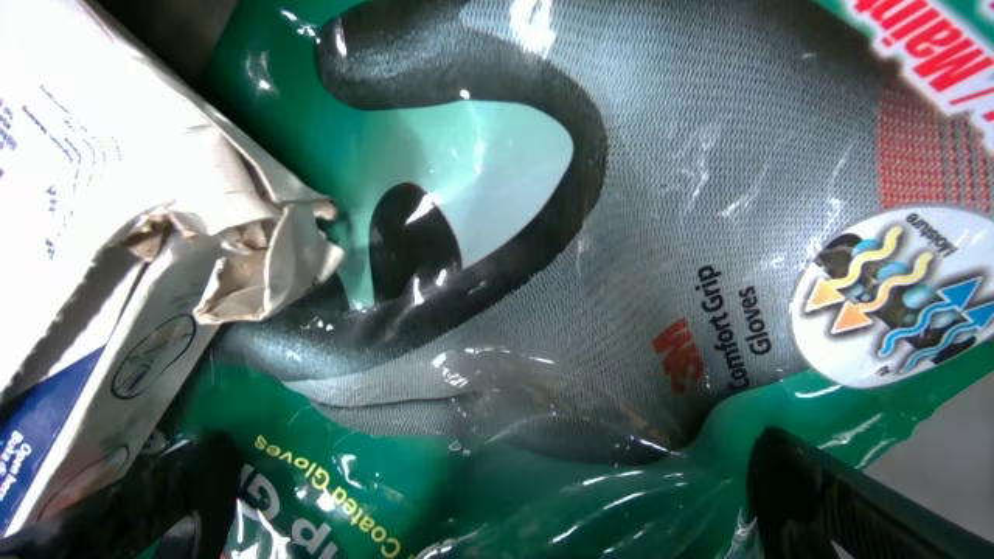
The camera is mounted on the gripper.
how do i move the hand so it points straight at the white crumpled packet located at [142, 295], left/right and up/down Approximately 0.051 m left and 0.038 m up.
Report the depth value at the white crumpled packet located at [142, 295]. The camera is 0.073 m from the white crumpled packet located at [142, 295].
